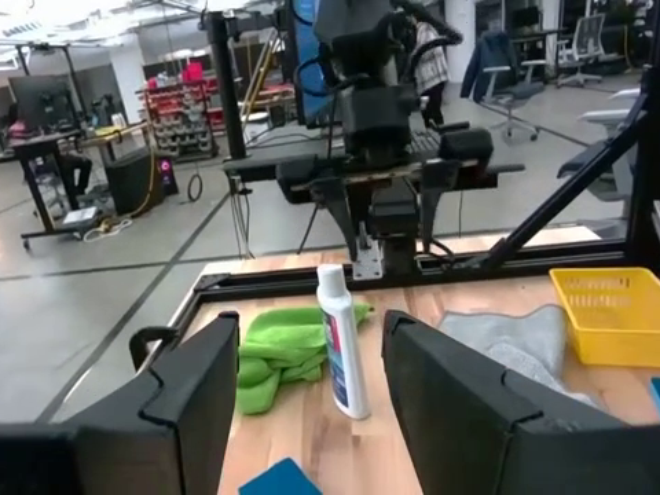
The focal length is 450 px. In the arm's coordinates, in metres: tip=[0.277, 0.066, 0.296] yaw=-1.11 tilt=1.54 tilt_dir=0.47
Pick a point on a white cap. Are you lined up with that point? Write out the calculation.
White cap: pixel (332, 277)
Where the gripper would land if it went straight down: below the image
Error right in the image ~ 0.022 m
Error up in the image ~ 0.319 m
Image right, in the arm's axes = (cos(yaw), sin(yaw)) = (cos(-1.11), sin(-1.11)) = (0.445, -0.896)
Image up, in the arm's axes = (-sin(yaw), cos(yaw)) = (0.896, 0.445)
Move = error right * image right + error up * image up = 0.022 * (0.445, -0.896) + 0.319 * (0.896, 0.445) = (0.296, 0.122) m
Goal = tip + move = (0.277, 0.066) + (0.296, 0.122) = (0.573, 0.188) m
Length of the move = sqrt(0.296**2 + 0.122**2) = 0.320 m
Lined up (within 0.02 m)? 0.320 >= 0.02, so no
